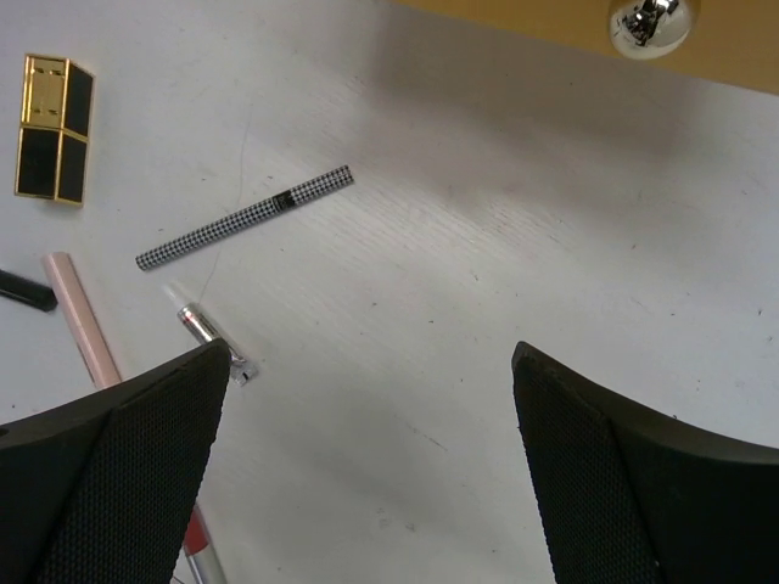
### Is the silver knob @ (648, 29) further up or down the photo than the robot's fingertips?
Up.

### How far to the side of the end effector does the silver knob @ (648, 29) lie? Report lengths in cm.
Right 8 cm.

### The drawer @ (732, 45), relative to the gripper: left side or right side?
Right.

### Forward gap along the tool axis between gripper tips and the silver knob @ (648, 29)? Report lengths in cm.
Around 6 cm.

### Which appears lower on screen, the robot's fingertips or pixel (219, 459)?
Pixel (219, 459).

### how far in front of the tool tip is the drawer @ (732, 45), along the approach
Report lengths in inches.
Around 3 in.

